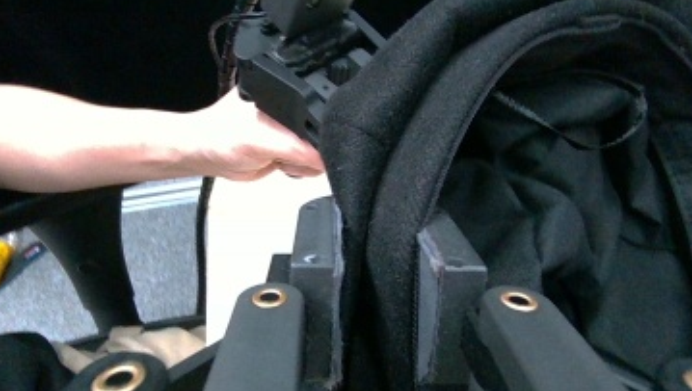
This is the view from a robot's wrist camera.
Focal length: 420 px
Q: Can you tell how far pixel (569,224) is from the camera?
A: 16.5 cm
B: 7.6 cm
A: A
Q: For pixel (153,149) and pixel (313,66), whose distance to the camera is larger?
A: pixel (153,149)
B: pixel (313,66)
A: A
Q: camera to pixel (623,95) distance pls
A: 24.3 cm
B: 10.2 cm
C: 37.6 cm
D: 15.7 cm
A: D
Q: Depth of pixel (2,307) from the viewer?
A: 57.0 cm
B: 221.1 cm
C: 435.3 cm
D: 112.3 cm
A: D
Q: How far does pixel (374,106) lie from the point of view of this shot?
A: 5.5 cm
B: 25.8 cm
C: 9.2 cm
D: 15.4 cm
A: C
